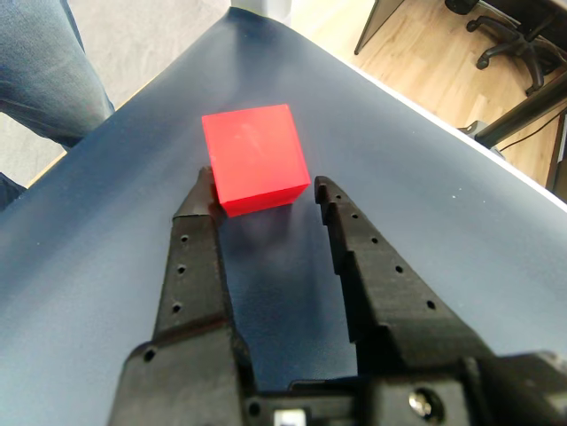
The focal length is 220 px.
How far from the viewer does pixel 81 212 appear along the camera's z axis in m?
0.124

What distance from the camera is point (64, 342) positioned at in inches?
4.18

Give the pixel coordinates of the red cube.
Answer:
[255, 159]

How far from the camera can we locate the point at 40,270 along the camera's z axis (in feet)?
0.374

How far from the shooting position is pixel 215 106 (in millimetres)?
149

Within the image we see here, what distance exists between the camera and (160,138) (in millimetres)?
140

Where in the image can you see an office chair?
[514, 40]

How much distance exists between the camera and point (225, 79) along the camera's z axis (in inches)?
6.15
